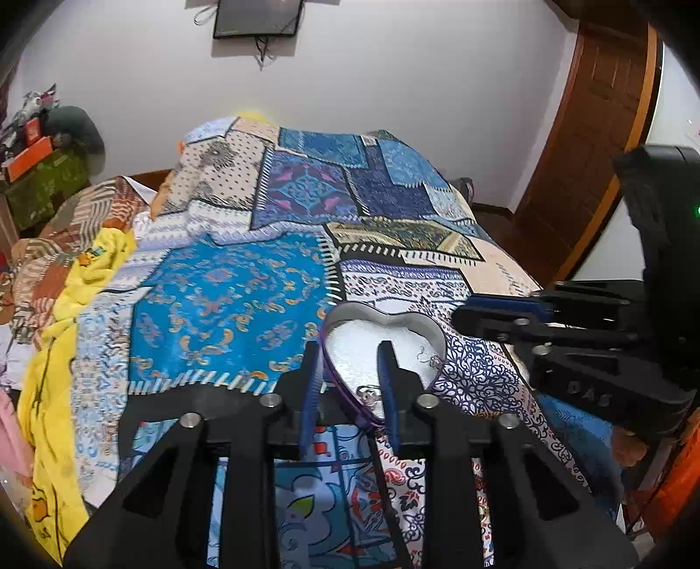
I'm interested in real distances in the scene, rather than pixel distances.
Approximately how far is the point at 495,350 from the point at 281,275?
0.25m

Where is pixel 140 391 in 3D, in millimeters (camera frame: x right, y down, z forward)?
(-184, 95, 167)

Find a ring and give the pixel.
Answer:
(369, 395)

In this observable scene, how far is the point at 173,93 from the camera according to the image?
2.883 feet

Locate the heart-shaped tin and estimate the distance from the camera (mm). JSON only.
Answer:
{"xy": [427, 326], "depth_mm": 218}

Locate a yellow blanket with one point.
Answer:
(57, 341)

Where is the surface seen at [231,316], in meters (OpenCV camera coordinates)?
(-0.104, 0.030, 0.218)

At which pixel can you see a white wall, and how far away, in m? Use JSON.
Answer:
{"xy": [394, 87], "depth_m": 1.180}

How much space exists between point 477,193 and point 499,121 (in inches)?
24.38

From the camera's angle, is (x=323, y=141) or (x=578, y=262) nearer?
(x=323, y=141)

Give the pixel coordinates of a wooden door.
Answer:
(586, 144)

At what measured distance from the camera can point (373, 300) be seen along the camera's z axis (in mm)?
269

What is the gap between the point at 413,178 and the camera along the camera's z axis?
0.69 meters

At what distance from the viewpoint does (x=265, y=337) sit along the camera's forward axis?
222 millimetres

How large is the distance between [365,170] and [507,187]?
179.4 cm

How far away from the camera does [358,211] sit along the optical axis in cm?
50.4

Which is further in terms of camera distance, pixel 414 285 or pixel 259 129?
pixel 259 129

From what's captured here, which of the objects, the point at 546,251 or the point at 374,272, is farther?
the point at 546,251

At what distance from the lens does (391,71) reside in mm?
1102

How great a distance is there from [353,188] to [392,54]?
3.592 feet

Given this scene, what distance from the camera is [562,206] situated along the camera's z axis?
1.42 metres

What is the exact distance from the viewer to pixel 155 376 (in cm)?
17.3
